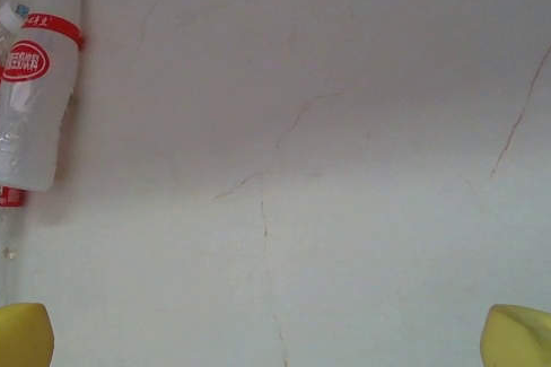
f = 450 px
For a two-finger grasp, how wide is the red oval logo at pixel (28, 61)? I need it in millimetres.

33 millimeters

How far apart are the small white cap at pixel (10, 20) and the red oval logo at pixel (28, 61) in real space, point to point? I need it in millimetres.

101 millimeters

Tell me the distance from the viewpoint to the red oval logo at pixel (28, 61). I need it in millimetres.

347 millimeters

